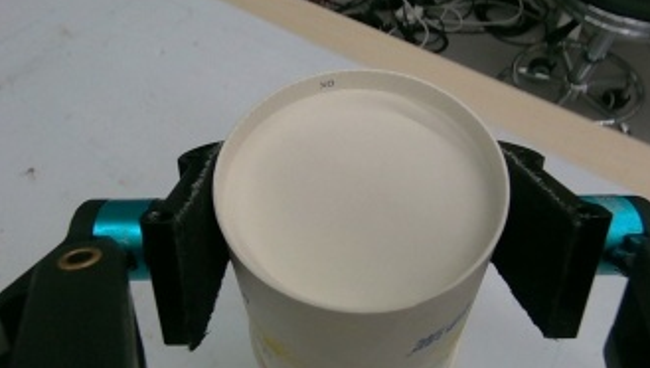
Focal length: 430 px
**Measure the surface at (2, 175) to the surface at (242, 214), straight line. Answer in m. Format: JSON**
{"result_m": 0.324}

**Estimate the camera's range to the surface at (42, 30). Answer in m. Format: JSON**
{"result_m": 0.428}

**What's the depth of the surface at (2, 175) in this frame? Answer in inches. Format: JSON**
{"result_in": 12.7}

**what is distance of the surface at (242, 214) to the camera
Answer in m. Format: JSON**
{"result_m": 0.091}

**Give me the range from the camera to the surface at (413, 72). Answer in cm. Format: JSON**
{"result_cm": 40.1}

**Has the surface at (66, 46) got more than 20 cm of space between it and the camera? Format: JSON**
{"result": true}

